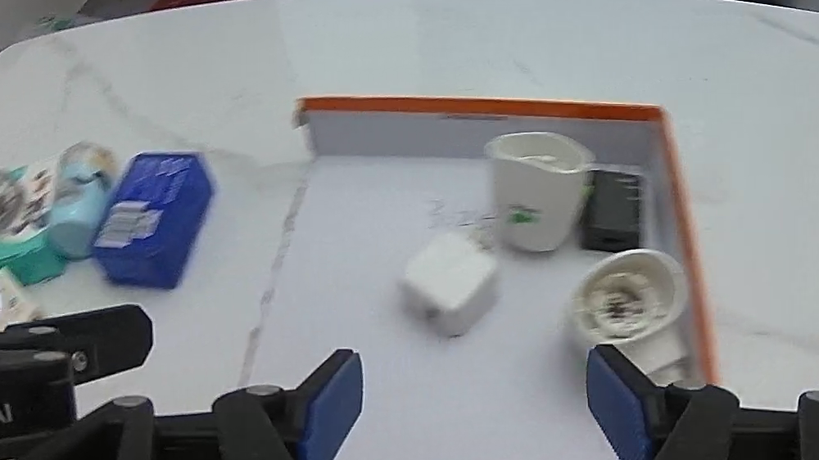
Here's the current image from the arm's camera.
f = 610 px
If the hand sits mid-frame, which side of it, right or left, has less room to spare because of the tray at column 685, row 213?
A: left
B: right
B
Should someone behind the camera, looking the same way, grab the box at column 612, row 208 with their left or right hand to avoid reaching across their body?
A: left
B: right
B
